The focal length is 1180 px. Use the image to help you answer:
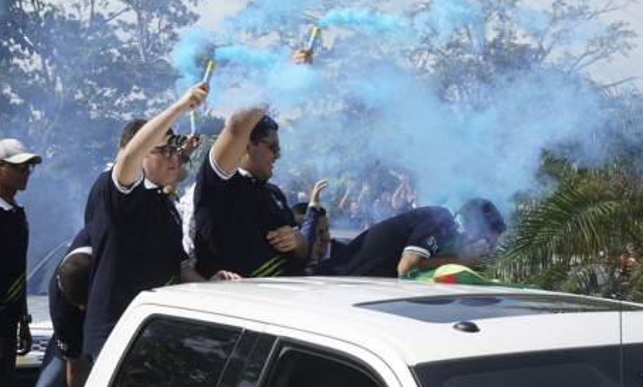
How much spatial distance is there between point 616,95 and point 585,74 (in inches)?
8.9

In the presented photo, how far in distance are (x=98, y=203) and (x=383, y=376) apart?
2.71m

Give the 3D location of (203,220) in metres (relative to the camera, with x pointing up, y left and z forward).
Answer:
(-0.12, 0.54, 5.42)

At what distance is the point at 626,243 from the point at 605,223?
0.77 feet

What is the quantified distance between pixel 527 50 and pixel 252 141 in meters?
2.04

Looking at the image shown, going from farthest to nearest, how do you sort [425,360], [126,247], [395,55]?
[395,55]
[126,247]
[425,360]

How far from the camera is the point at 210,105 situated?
5914 millimetres

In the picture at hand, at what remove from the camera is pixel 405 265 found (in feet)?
19.0

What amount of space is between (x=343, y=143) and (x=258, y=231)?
1.72 meters

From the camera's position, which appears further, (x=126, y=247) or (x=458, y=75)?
(x=458, y=75)

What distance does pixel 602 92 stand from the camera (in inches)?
266

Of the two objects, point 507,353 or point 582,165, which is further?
point 582,165

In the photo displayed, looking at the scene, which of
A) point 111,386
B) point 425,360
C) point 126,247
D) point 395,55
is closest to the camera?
point 425,360

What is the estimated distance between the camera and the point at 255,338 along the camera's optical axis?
327 cm

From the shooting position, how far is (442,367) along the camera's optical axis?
2.88 metres

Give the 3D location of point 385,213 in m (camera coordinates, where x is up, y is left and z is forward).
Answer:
(-0.14, -0.45, 8.18)

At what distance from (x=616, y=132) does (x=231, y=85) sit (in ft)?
7.75

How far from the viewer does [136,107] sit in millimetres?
10398

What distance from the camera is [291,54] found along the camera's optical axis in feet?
20.0

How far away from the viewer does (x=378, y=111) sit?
6630 mm

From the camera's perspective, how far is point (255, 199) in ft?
18.3

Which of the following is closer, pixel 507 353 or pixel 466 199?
pixel 507 353

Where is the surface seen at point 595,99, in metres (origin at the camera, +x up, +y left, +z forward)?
(0.53, -1.55, 6.65)
